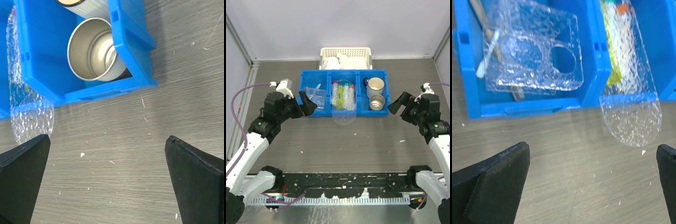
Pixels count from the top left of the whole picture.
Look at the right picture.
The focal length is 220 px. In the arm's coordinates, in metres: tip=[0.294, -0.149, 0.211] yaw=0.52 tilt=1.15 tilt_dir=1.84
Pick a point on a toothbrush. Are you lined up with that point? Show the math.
Toothbrush: pixel (487, 54)
Spot straight below the gripper: (529, 156)
Gap right in the picture ≈ -0.070 m
Gap up in the picture ≈ 0.127 m
Picture right, in the arm's axes = (cos(yaw), sin(yaw)) = (cos(0.52), sin(0.52)) = (0.868, 0.497)
Picture up, in the arm's axes = (-sin(yaw), cos(yaw)) = (-0.497, 0.868)
Move = gap right * picture right + gap up * picture up = -0.070 * (0.868, 0.497) + 0.127 * (-0.497, 0.868) = (-0.124, 0.075) m
New position = tip + move = (0.294, -0.149) + (-0.124, 0.075) = (0.170, -0.074) m
Distance to move = sqrt((-0.124)^2 + 0.075^2) = 0.145 m
Lined up (within 0.02 m)? 0.145 >= 0.02, so no
